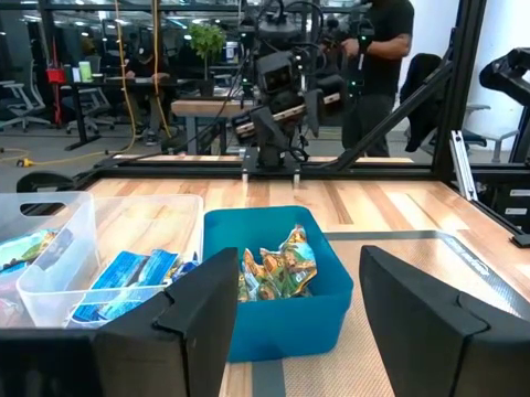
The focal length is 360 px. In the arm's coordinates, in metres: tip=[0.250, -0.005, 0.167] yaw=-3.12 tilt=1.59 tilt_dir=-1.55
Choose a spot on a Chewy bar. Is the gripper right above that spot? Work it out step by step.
Chewy bar: pixel (118, 274)
Spot straight below the gripper: below the image
Gap right in the image ≈ -0.168 m
Gap up in the image ≈ 0.233 m
Image right, in the arm's axes = (cos(yaw), sin(yaw)) = (cos(-3.12), sin(-3.12)) = (-1.000, -0.022)
Image up, in the arm's axes = (-sin(yaw), cos(yaw)) = (0.022, -1.000)
Move = gap right × image right + gap up × image up = -0.168 × (-1.000, -0.022) + 0.233 × (0.022, -1.000) = (0.173, -0.229) m
Goal = tip + move = (0.250, -0.005) + (0.173, -0.229) = (0.423, -0.234) m
Distance to move = √(0.173² + (-0.229)²) = 0.287 m
Lined up (within 0.02 m)? 0.287 ≥ 0.02, so no
